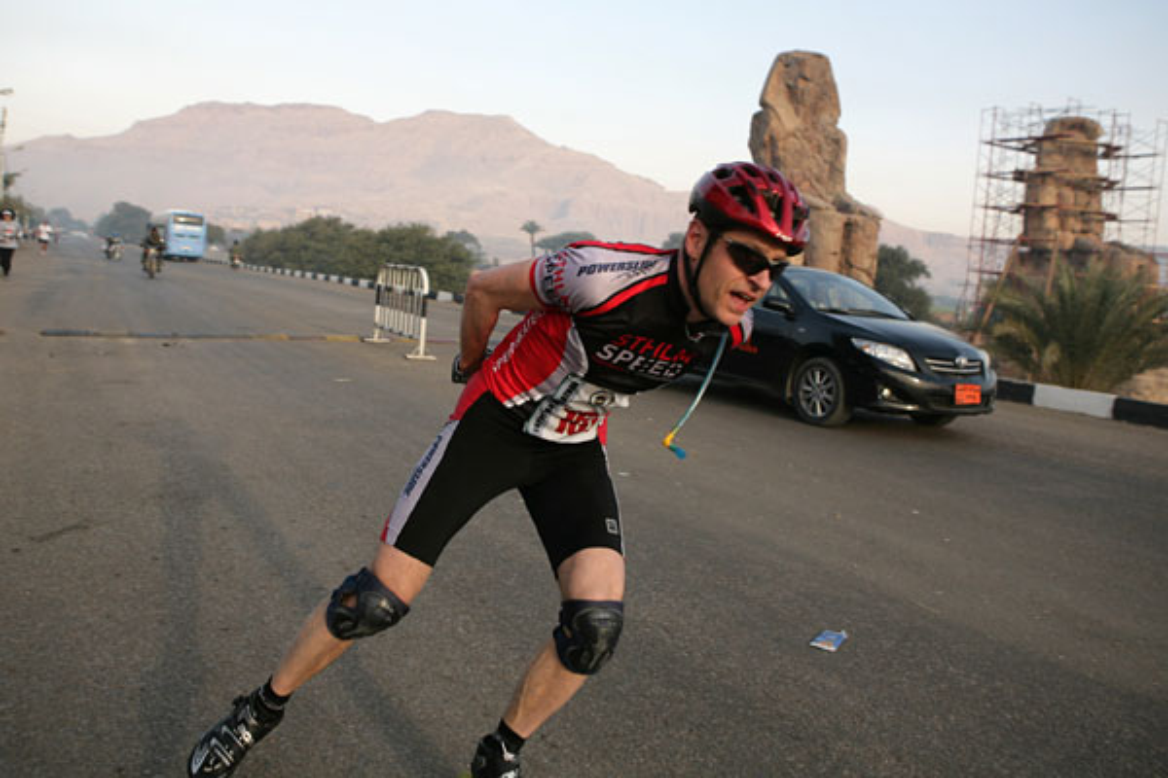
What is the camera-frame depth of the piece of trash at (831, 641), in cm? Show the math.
Opposite edges: (811, 640), (845, 641)
True span parallel to the image plane: about 14.5 cm
Apparent span = sqrt((845 - 811)^2 + (641 - 640)^2) = 34 px
Focal length: about 900 px
Depth = focal length * true span / apparent span = 900 * 14.5 / 34 = 383.8 cm
